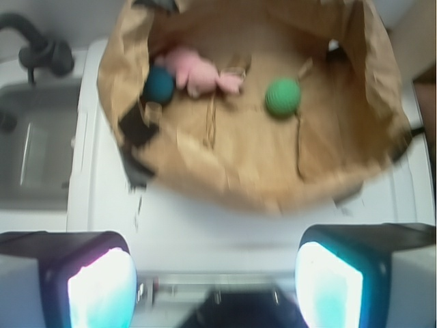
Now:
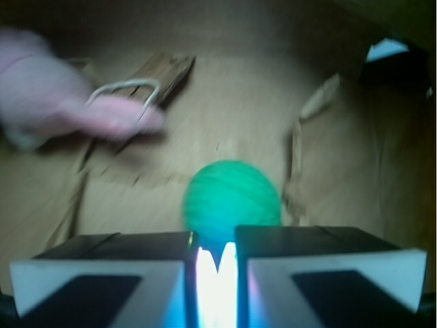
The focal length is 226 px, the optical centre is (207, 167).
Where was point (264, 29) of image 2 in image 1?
[281, 40]
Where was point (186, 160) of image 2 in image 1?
[252, 99]
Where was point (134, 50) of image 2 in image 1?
[225, 54]
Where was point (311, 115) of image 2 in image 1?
[302, 77]
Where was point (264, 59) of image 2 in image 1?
[281, 54]
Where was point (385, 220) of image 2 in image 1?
[339, 118]
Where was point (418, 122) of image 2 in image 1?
[350, 74]
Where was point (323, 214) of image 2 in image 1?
[311, 117]
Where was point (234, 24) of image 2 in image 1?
[268, 40]
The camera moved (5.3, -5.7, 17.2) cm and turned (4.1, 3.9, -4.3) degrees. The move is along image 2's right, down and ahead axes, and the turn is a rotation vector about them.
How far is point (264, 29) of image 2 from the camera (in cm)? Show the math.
Same point in image 1: (281, 40)
Lens distortion: too large to triangulate
Estimated depth ≈ 11.9 cm
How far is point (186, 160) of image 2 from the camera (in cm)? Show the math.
Same point in image 1: (252, 99)
Lens distortion: small
With the camera's turn undone = (252, 99) rotated by (-4.1, -3.9, 4.3) degrees = (240, 120)
Disparity in x = 240 - 186 = 54 px
Pixels from centre = 240 - 207 = 33 px
Depth = (focal length * move right - pixels from centre * move ahead) / disparity = (226 * 5.3 - 33 * 17.2) / 54 = (1197.8 - 567.6) / 54 = 630.2 / 54 = 11.7 cm
